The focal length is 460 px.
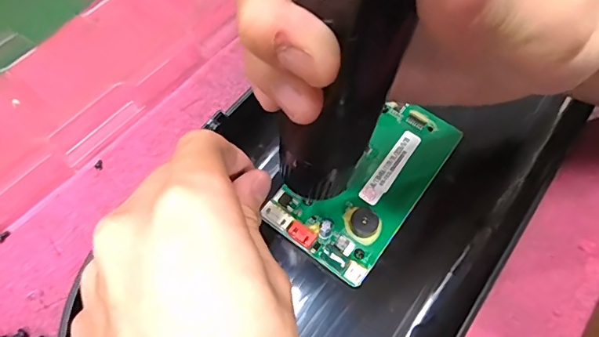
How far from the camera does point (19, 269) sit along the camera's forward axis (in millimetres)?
224

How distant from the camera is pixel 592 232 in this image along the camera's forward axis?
0.239 m

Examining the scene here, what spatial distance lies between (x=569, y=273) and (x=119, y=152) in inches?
9.57

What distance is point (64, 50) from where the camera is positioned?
0.907 ft

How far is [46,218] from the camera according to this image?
235mm

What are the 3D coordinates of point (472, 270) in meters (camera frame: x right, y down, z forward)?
(0.086, 0.051, 0.228)

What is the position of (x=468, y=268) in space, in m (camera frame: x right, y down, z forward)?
(0.084, 0.050, 0.229)

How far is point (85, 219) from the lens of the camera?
0.235 m

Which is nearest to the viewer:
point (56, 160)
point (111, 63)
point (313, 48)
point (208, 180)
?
point (313, 48)

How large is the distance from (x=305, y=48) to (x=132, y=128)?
177 millimetres

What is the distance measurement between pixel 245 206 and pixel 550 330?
15.7 centimetres

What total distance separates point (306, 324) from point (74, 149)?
0.170 meters

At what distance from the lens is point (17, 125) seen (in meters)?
0.253

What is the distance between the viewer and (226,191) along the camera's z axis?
140mm

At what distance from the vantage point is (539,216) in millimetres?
242

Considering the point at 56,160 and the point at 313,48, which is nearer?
the point at 313,48

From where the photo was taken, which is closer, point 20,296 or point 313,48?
point 313,48

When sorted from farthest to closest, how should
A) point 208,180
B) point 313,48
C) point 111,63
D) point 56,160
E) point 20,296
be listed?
point 111,63
point 56,160
point 20,296
point 208,180
point 313,48

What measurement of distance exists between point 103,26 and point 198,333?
0.746ft

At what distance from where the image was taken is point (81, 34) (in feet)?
0.921

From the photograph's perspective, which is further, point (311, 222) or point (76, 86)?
point (76, 86)

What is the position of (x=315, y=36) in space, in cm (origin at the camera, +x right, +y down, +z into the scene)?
(0.4, -3.2, 11.1)

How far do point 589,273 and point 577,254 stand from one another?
11 mm
